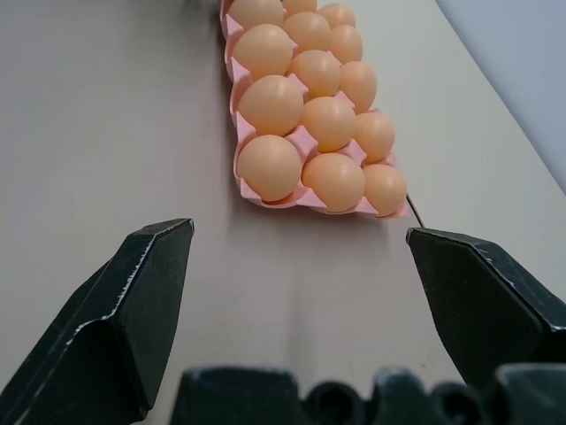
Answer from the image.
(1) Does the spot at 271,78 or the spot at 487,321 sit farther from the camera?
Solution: The spot at 271,78.
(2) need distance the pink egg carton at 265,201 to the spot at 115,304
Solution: 153 mm.
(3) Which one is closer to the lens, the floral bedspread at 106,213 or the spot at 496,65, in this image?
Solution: Floral bedspread not found.
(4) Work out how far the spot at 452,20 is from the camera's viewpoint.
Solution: 612 mm.
